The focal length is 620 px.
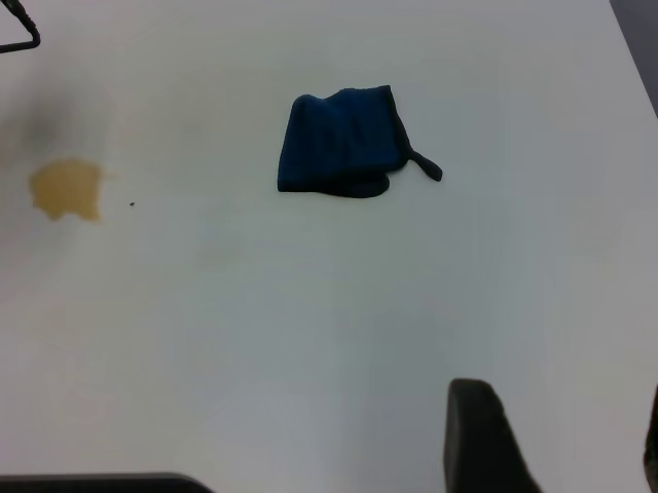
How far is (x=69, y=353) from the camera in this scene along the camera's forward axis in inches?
20.00

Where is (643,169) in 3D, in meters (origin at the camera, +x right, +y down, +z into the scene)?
(0.300, -0.077, 0.593)

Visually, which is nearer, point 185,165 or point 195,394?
point 195,394

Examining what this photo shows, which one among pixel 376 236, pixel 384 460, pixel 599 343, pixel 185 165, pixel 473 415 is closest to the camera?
pixel 473 415

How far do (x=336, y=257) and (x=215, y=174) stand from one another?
0.494 ft

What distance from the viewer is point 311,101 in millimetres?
632

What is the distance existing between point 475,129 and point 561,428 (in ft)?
0.986

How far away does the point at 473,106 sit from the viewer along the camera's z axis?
2.107ft

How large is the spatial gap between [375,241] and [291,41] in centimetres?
28.2

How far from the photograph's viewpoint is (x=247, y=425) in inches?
18.54

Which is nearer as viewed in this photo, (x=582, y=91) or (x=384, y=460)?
(x=384, y=460)

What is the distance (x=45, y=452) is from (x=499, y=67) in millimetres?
562

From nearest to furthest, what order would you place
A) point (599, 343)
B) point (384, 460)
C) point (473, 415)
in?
point (473, 415)
point (384, 460)
point (599, 343)

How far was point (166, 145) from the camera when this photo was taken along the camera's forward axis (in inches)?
24.60

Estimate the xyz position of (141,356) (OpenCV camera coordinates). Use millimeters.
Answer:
(-146, 85, 504)

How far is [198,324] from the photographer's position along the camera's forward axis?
20.40 inches

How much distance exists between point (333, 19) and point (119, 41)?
243mm

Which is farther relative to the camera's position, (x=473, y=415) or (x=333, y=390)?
(x=333, y=390)

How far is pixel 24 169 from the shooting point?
61.2 cm

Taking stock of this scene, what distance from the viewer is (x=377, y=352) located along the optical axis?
1.639ft

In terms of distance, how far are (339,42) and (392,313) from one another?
341mm

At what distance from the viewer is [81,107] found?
655 mm

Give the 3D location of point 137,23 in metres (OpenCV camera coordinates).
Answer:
(-0.214, -0.264, 0.726)
